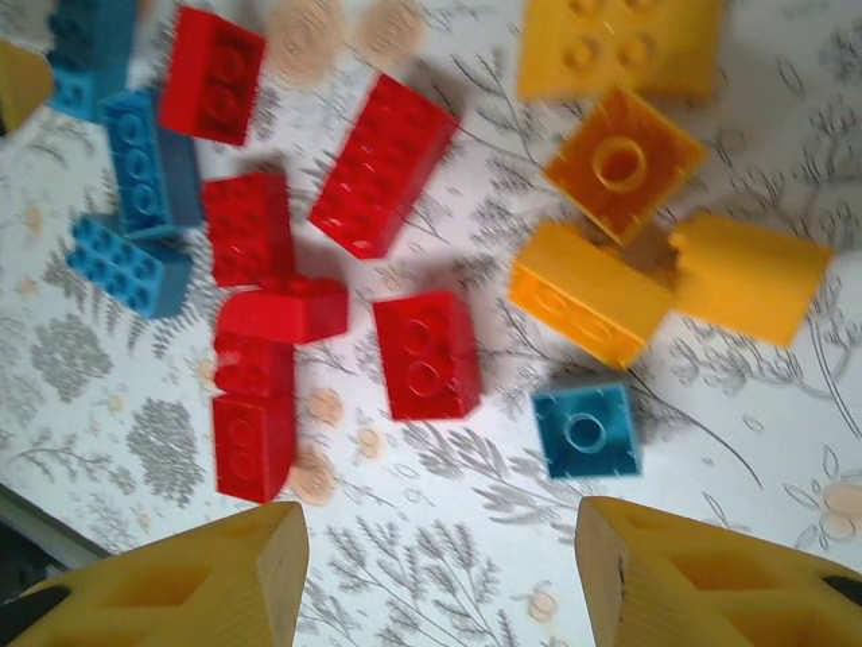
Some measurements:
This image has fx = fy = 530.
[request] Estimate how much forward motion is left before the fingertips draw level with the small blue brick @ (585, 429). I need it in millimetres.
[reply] 76 millimetres
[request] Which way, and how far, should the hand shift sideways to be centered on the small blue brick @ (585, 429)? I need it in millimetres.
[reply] Right 50 millimetres
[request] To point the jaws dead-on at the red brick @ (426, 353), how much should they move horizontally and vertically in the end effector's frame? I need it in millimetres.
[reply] Left 4 millimetres, then down 21 millimetres
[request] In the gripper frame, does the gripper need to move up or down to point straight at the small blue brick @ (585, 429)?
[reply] Down
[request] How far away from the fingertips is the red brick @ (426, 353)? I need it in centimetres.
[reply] 10.5 centimetres
